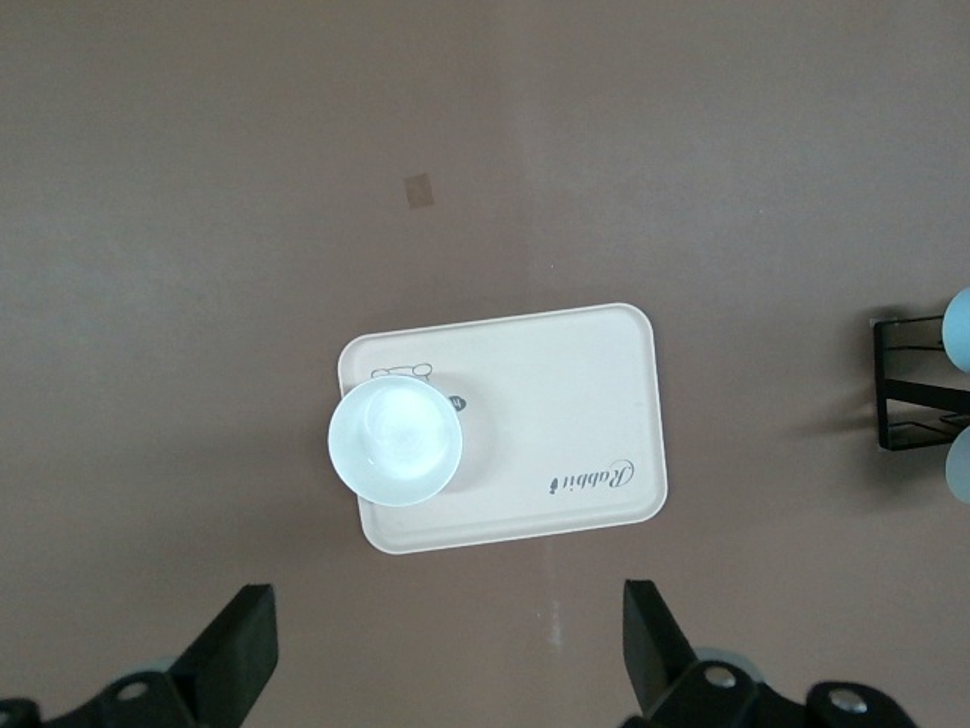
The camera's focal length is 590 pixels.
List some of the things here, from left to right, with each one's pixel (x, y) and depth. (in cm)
white bowl: [394, 440]; 56.2 cm
white rectangular tray: [560, 417]; 57.9 cm
black metal rack: [940, 414]; 58.6 cm

